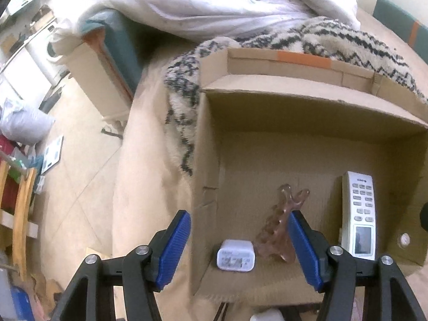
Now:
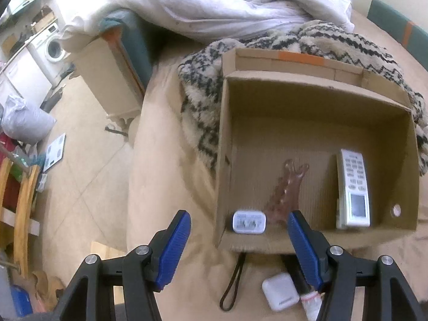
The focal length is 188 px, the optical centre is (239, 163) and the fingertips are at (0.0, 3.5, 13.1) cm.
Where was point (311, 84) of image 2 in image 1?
[311, 96]
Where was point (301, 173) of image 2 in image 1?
[300, 201]
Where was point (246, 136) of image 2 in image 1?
[235, 155]
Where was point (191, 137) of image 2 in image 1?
[174, 155]
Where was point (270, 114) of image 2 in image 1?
[264, 128]
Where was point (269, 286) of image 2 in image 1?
out of view
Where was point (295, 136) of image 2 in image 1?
[294, 155]
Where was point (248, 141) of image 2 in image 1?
[237, 161]
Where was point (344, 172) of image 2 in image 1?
[350, 200]
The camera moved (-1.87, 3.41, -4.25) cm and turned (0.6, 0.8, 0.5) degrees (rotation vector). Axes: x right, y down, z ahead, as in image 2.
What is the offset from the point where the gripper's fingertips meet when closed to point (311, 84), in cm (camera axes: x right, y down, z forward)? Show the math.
Same point in image 1: (311, 96)
Lens distortion: too large to triangulate
Estimated depth ≈ 18.9 cm
Right of the camera ≈ 8.2 cm
Down from the camera ≈ -9.0 cm
From the fingertips = (right, down, depth) − fingertips = (8.2, -9.0, 18.9) − (0.0, 3.5, 13.1) = (8.2, -12.5, 5.8) cm
Between the fingers? no
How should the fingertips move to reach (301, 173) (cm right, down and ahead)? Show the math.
Same point in image 1: (300, 201)
Lens distortion: small
Corrected for the turn = (300, 201) rotated by (-0.6, -0.8, -0.5) degrees = (298, 202)
Disparity in y = 202 − 173 = 29 px
Pixels from centre = 202 − 163 = 39 px
Depth = (focal length × move down − pixels from centre × move ahead) ÷ disparity = (188 × 3.41 − 39 × (-4.25)) ÷ 29 = (641.08 − (-165.75)) ÷ 29 = 806.83 ÷ 29 = 27.8 cm
Right of the camera ≈ 9.6 cm
Down from the camera ≈ 1.5 cm
From the fingertips = (right, down, depth) − fingertips = (9.6, 1.5, 27.8) − (0.0, 3.5, 13.1) = (9.6, -2.0, 14.7) cm
Between the fingers? no
